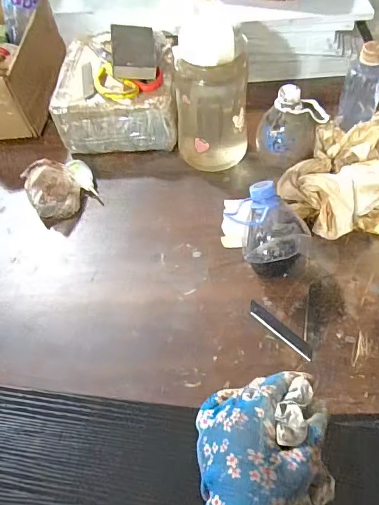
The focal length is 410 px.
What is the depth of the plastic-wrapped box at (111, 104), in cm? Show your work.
Endpoints: (49, 102), (175, 102)
Actual span ~ 22.1 cm
Span in the image = 175 - 49 = 126 px
Distance = focal length * actual span / span in the image = 410 * 22.1 / 126 = 71.9 cm
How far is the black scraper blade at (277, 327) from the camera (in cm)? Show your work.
Endpoints: (250, 305), (312, 357)
Actual span ~ 10.4 cm
Span in the image = sqrt((312 - 250)**2 + (357 - 305)**2) = 81 px
Distance = focal length * actual span / span in the image = 410 * 10.4 / 81 = 52.6 cm
